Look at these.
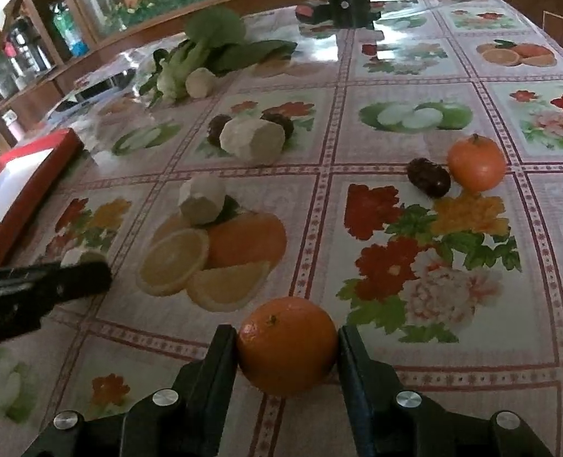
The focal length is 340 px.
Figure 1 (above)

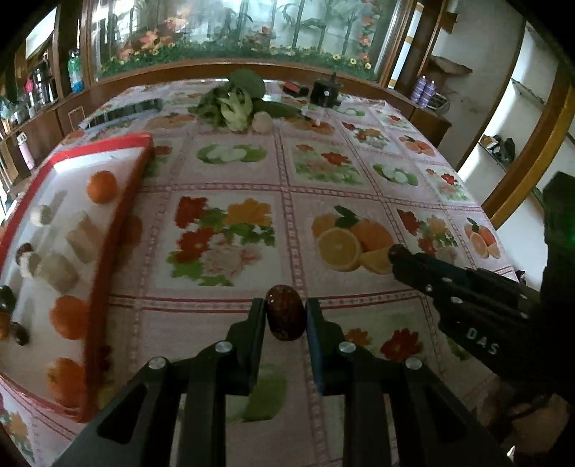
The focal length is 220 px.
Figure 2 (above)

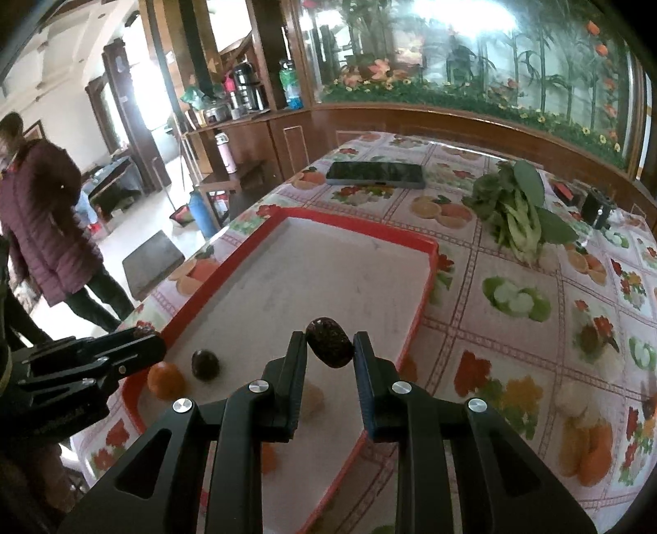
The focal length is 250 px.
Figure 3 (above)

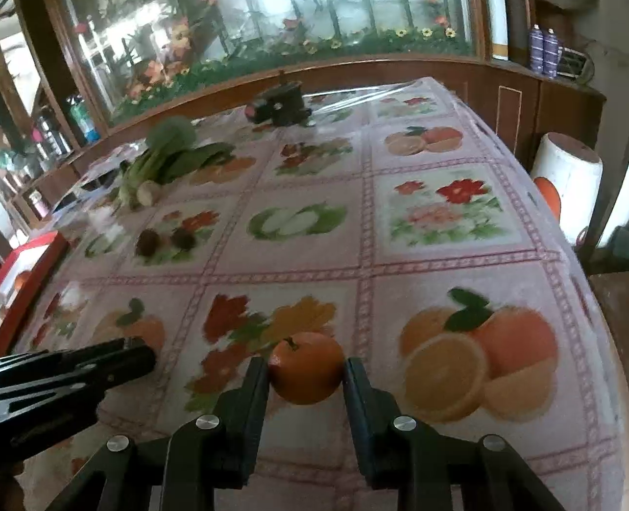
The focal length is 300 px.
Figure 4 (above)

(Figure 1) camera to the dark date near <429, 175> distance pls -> 16.4 cm
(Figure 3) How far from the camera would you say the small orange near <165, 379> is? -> 16.9 cm
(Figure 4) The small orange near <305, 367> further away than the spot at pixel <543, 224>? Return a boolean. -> false
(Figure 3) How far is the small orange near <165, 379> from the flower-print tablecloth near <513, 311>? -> 32.4 cm
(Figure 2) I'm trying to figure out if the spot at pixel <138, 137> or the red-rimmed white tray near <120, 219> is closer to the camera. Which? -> the red-rimmed white tray near <120, 219>
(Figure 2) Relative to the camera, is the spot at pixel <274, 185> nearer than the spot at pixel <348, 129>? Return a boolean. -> true
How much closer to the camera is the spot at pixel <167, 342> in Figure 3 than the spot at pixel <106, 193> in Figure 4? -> 22.4 cm
